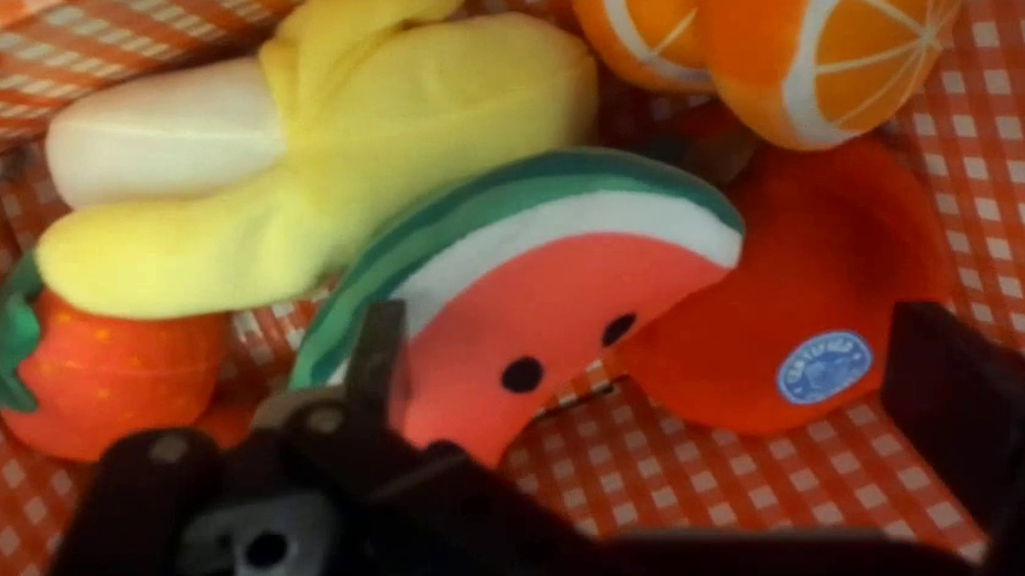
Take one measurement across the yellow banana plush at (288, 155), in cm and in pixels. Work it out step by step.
Actual span ≈ 12.3 cm
Opposite edges: (49, 288), (536, 19)
Apparent span = √((536 - 49)² + (288 - 19)²) = 556 px
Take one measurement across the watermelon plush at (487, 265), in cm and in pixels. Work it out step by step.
Actual span ≈ 4.5 cm
Opposite edges: (432, 198), (576, 374)
Apparent span = √((576 - 432)² + (374 - 198)²) = 227 px
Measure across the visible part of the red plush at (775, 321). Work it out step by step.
Actual span ≈ 7.3 cm
Opposite edges: (697, 422), (900, 163)
Apparent span = √((900 - 697)² + (422 - 163)²) = 329 px
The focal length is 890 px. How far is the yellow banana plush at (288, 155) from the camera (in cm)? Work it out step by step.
Distance = focal length · actual span / apparent span = 890 · 12.3 / 556 = 19.7 cm
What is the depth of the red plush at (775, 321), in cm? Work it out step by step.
Distance = focal length · actual span / apparent span = 890 · 7.3 / 329 = 19.7 cm
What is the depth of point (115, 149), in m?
0.189
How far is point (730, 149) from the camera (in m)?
0.193
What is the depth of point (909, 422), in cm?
15.0
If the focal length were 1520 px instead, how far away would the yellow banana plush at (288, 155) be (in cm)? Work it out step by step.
Distance = focal length · actual span / apparent span = 1520 · 12.3 / 556 = 33.6 cm
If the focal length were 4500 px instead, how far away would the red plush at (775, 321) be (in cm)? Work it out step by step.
Distance = focal length · actual span / apparent span = 4500 · 7.3 / 329 = 99.8 cm
